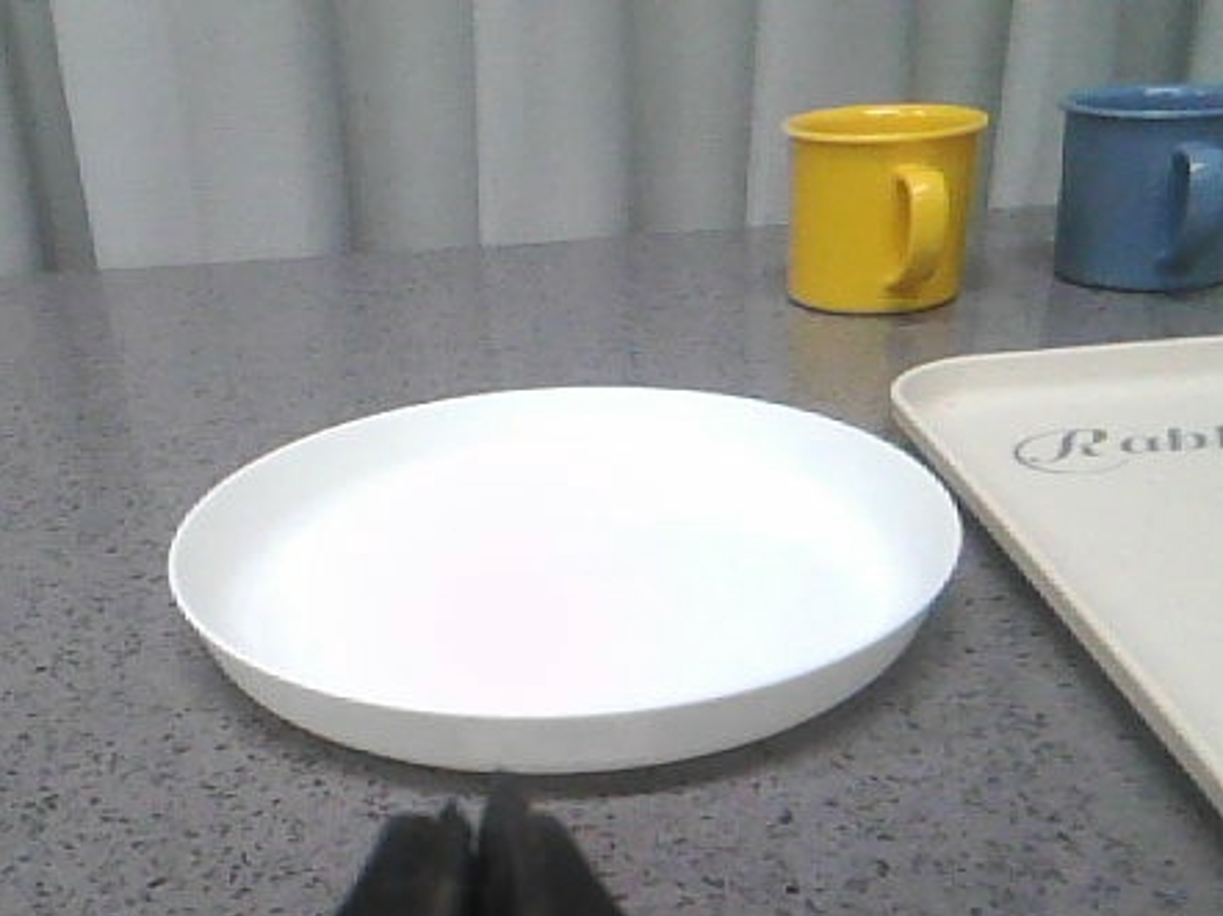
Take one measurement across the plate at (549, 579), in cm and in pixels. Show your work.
True size ≈ 17.1 cm
Edge pixels: (170, 579), (944, 579)
Apparent size = 944 − 170 = 774 px
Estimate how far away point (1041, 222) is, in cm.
67.2
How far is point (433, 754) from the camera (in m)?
0.26
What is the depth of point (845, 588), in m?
0.32
